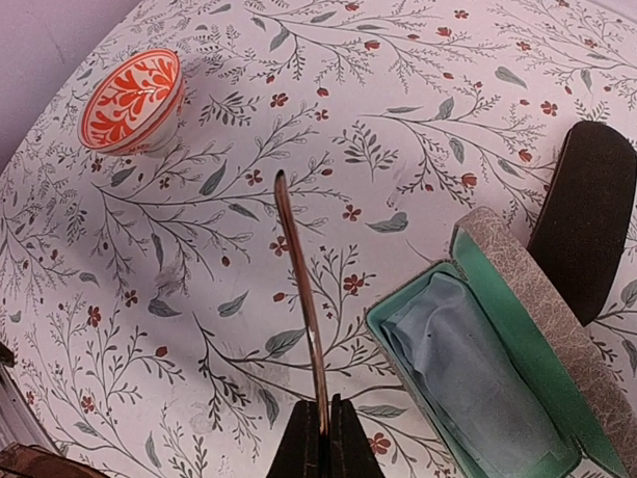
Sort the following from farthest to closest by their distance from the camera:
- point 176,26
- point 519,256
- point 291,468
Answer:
1. point 176,26
2. point 519,256
3. point 291,468

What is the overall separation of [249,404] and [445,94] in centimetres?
27.7

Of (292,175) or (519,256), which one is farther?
(292,175)

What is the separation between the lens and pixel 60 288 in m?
0.278

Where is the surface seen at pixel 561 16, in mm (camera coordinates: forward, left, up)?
(274, -270, 246)

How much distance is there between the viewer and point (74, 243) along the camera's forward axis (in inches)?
11.49

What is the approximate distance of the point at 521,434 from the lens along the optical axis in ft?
0.552

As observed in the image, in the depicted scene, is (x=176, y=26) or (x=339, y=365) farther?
(x=176, y=26)

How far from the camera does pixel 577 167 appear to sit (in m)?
0.187

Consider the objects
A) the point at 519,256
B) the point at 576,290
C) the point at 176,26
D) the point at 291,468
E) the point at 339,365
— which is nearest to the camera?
the point at 291,468

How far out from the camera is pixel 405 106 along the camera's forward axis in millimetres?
266

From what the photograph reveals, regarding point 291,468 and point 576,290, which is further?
point 576,290

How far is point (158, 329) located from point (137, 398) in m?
0.058

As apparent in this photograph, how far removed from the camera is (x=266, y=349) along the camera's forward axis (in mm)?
223

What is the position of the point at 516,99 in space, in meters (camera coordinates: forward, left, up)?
(0.249, -0.166, 0.116)

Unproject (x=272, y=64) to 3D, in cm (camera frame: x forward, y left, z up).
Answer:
(31.3, 4.4, 16.8)

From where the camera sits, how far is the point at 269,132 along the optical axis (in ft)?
0.929

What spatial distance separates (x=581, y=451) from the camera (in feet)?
0.470

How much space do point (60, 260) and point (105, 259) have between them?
0.227 ft

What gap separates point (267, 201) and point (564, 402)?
9.06 inches

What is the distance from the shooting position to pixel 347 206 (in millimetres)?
246

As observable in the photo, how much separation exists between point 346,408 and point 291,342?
14.1cm

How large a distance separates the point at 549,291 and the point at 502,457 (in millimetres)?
120
